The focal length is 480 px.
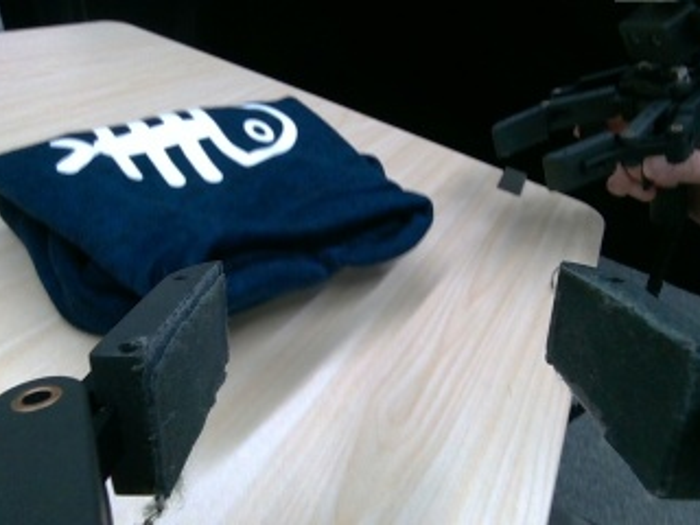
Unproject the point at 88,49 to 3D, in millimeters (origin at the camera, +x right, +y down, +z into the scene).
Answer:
(-269, -219, 484)

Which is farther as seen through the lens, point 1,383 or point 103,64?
point 103,64

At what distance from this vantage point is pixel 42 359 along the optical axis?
7.89 inches

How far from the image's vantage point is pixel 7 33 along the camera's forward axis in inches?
18.69

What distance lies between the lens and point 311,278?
0.22m

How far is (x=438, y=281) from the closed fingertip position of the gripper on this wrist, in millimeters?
187

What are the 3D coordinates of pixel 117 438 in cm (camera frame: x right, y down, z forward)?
(-3.3, 2.5, 6.8)

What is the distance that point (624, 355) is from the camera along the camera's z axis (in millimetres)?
80

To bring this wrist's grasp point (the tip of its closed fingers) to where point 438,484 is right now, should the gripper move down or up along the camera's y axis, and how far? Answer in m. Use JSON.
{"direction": "down", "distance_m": 0.082}

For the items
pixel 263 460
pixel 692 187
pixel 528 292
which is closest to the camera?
pixel 263 460

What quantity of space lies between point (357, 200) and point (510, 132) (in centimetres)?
15.8

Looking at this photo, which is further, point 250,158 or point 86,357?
point 250,158

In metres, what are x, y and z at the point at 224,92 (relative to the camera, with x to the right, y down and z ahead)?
(-0.122, -0.165, 0.460)

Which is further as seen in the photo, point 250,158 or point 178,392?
point 250,158

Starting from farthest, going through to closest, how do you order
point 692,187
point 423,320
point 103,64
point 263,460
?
point 103,64, point 692,187, point 423,320, point 263,460

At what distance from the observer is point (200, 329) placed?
0.277 ft

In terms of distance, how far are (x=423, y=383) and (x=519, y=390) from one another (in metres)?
0.05

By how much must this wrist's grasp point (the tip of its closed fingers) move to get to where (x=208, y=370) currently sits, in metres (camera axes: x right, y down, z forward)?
(-0.036, 0.013, -0.024)

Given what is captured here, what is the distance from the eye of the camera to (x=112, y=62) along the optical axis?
1.538ft

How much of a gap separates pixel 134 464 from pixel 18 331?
0.592ft

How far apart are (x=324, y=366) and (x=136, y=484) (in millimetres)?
157

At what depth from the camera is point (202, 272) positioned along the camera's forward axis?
93mm

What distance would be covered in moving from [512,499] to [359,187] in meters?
0.17

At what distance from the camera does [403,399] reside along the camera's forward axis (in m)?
0.22

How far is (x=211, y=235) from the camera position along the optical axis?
0.20m

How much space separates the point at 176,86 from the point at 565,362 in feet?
1.49

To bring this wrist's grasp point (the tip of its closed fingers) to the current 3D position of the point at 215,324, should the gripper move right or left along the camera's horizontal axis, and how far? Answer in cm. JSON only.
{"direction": "left", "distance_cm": 3.5}
